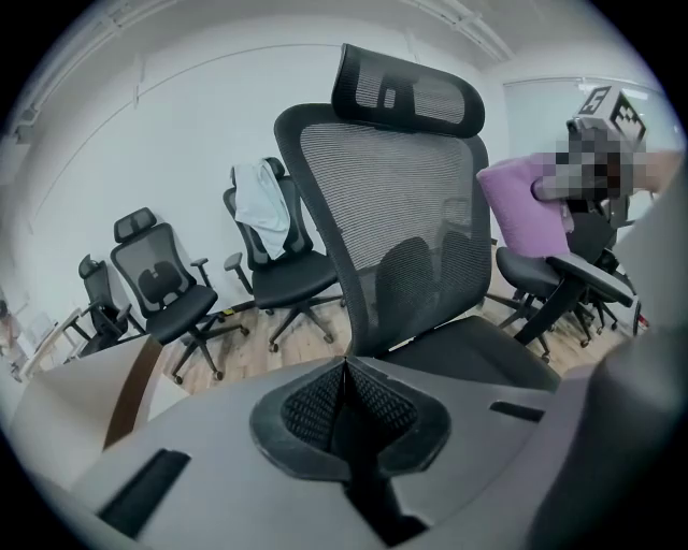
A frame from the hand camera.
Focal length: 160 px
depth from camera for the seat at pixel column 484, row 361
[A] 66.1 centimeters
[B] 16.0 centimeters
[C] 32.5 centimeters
[C] 32.5 centimeters
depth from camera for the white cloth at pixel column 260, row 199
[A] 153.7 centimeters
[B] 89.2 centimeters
[B] 89.2 centimeters
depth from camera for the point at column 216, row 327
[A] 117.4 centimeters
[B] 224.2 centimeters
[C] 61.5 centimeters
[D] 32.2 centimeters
[A] 117.4 centimeters
